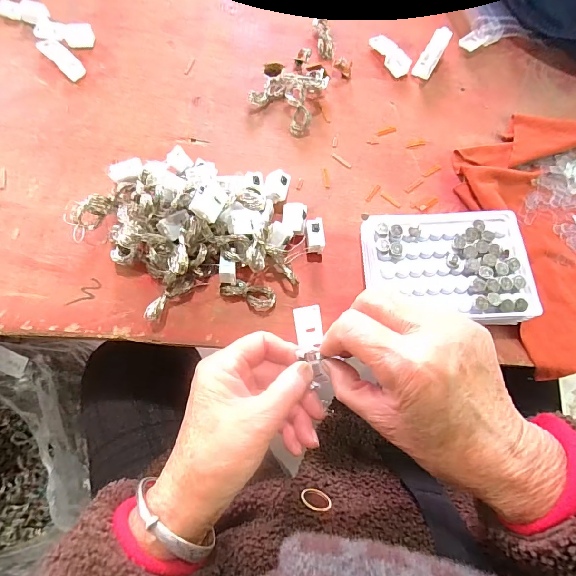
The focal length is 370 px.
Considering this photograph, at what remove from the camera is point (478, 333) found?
0.21 meters

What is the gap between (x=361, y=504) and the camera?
0.891 feet

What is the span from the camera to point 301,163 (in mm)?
361

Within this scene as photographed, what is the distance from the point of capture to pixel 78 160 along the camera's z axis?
14.07 inches

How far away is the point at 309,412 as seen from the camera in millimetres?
253

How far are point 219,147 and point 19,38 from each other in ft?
0.87

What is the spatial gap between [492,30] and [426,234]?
29.7 cm

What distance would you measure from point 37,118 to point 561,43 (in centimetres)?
56.5

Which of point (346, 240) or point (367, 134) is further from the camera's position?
point (367, 134)

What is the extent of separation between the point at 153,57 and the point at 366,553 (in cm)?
47.4

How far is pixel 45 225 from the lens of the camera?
0.34 meters

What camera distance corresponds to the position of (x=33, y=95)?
382 millimetres

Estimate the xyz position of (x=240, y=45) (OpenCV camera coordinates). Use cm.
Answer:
(-5.2, -26.8, 41.5)

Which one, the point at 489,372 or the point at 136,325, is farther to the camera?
the point at 136,325

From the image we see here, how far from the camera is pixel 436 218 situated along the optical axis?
0.32 metres

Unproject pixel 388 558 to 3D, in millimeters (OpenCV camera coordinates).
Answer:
(45, 120, 161)

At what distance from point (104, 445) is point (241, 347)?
0.23 metres

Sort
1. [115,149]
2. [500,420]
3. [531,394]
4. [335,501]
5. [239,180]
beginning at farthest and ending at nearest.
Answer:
[531,394]
[115,149]
[239,180]
[335,501]
[500,420]

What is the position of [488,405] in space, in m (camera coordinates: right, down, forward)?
(0.108, 0.063, 0.195)

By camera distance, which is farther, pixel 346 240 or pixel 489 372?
pixel 346 240

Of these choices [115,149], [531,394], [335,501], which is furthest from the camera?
[531,394]

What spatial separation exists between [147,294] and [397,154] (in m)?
0.27

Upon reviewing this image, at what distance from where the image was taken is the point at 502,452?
0.625 feet
